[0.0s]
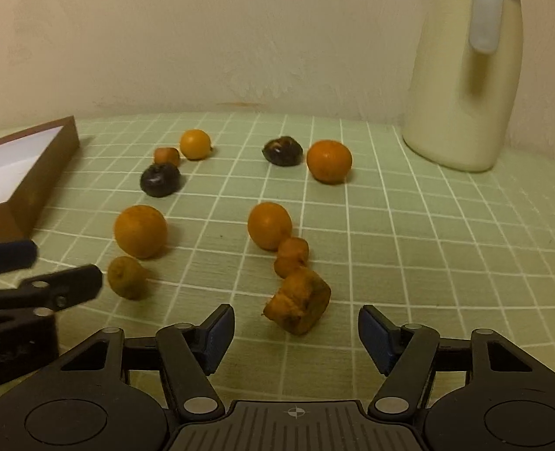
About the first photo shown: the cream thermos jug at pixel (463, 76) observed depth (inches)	10.6
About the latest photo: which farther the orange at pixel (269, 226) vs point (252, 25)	point (252, 25)
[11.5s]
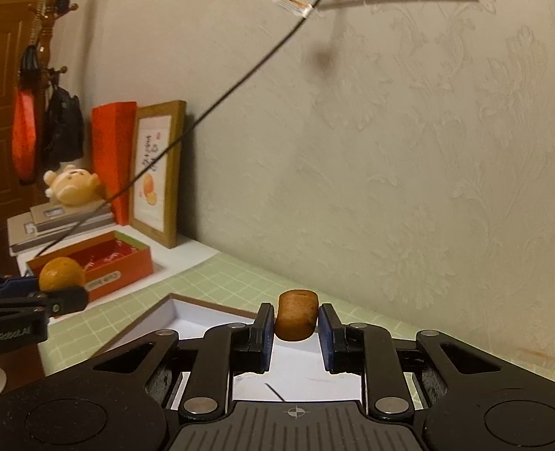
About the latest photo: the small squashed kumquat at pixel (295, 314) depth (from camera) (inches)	5.2
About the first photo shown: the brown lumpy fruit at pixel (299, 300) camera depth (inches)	6.6
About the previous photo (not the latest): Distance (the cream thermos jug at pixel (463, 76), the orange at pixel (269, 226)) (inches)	9.9
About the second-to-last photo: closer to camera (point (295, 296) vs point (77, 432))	point (77, 432)
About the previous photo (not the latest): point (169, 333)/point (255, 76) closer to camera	point (169, 333)
